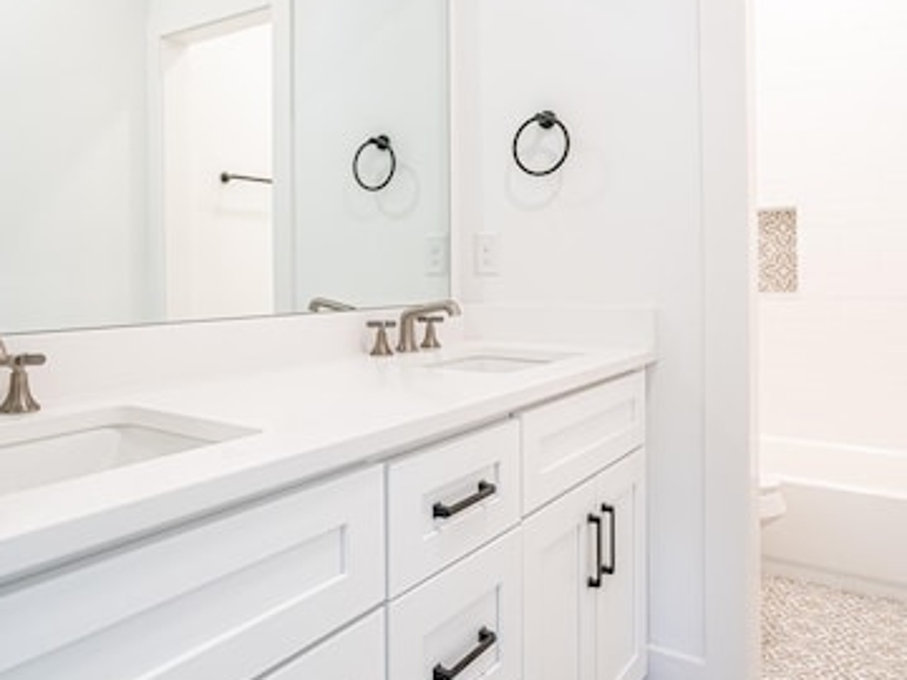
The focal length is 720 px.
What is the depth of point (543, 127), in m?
1.846
